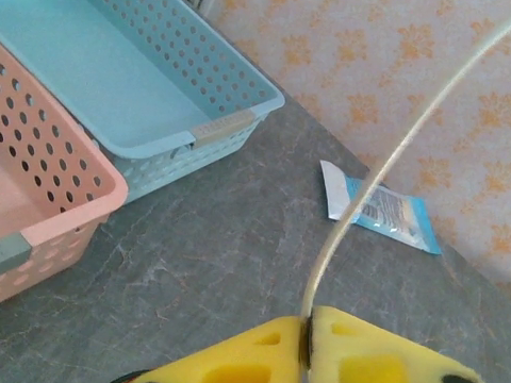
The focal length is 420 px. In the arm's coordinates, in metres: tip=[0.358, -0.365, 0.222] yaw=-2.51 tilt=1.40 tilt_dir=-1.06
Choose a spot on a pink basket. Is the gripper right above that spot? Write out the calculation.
Pink basket: at (49, 186)
Where the gripper would land: below the picture
Gap right in the picture ≈ -0.100 m
Gap up in the picture ≈ 0.163 m
Picture right, in the arm's axes = (cos(yaw), sin(yaw)) = (cos(-2.51), sin(-2.51)) = (-0.807, -0.590)
Picture up, in the arm's axes = (-sin(yaw), cos(yaw)) = (0.590, -0.807)
Move = gap right * picture right + gap up * picture up = -0.100 * (-0.807, -0.590) + 0.163 * (0.590, -0.807) = (0.177, -0.073) m
Target = tip + move = (0.358, -0.365) + (0.177, -0.073) = (0.535, -0.438) m
Length of the move = sqrt(0.177^2 + (-0.073)^2) = 0.191 m
Lined up (within 0.02 m)? 0.191 >= 0.02, so no
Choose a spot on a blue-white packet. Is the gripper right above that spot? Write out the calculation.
Blue-white packet: at (394, 215)
Where the gripper would land: below the picture
Gap right in the picture ≈ 0.235 m
Gap up in the picture ≈ 0.332 m
Picture right, in the arm's axes = (cos(yaw), sin(yaw)) = (cos(-2.51), sin(-2.51)) = (-0.807, -0.590)
Picture up, in the arm's axes = (-sin(yaw), cos(yaw)) = (0.590, -0.807)
Move = gap right * picture right + gap up * picture up = 0.235 * (-0.807, -0.590) + 0.332 * (0.590, -0.807) = (0.006, -0.407) m
Target = tip + move = (0.358, -0.365) + (0.006, -0.407) = (0.364, -0.772) m
Length of the move = sqrt(0.006^2 + (-0.407)^2) = 0.407 m
Lined up (within 0.02 m)? 0.407 >= 0.02, so no
